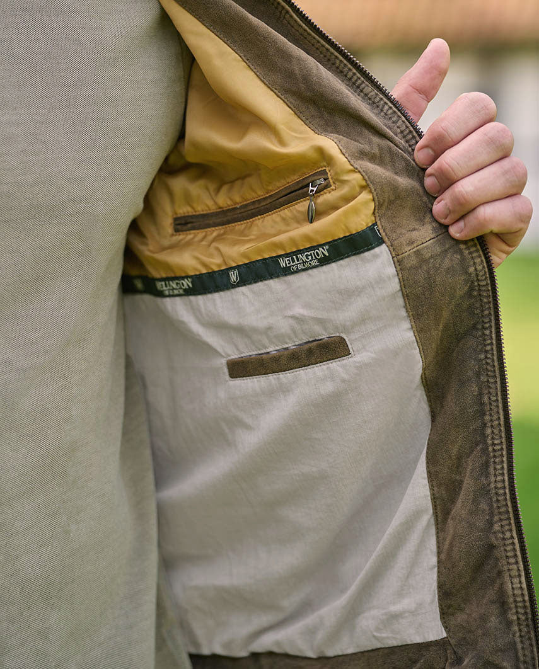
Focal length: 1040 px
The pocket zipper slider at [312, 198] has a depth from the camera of 64 centimeters.
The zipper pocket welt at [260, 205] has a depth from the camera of 67 centimeters.
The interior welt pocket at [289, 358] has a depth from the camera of 66 centimeters.
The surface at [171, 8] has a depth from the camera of 64 centimeters.
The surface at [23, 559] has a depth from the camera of 62 centimeters.
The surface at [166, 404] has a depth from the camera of 73 centimeters.
